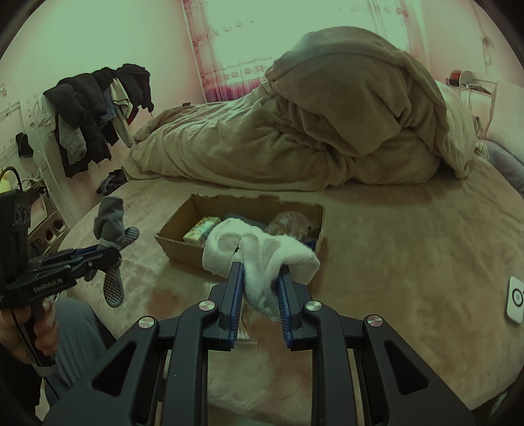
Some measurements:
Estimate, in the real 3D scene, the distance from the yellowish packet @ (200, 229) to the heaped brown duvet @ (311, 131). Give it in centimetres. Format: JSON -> {"answer_cm": 31.6}
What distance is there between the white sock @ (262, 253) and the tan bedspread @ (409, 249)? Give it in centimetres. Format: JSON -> {"answer_cm": 29.4}
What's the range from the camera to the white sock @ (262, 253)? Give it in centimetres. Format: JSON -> {"answer_cm": 11.9}
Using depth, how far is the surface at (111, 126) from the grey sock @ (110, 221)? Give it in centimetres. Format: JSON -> {"answer_cm": 182.9}
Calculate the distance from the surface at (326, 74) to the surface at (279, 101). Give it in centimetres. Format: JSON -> {"answer_cm": 20.8}
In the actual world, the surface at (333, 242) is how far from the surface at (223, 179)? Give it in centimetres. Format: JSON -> {"answer_cm": 34.5}
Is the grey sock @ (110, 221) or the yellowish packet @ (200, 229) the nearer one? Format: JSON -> {"answer": "grey sock"}
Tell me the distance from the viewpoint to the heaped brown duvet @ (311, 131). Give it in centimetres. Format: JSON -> {"answer_cm": 41.8}
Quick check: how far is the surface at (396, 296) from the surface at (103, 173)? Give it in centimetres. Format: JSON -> {"answer_cm": 222.8}
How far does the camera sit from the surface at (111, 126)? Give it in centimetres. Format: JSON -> {"answer_cm": 133.5}
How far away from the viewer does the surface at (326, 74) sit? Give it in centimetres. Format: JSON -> {"answer_cm": 27.3}
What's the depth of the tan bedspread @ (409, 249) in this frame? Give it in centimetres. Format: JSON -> {"answer_cm": 26.6}
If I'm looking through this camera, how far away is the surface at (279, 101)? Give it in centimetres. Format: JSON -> {"answer_cm": 46.4}
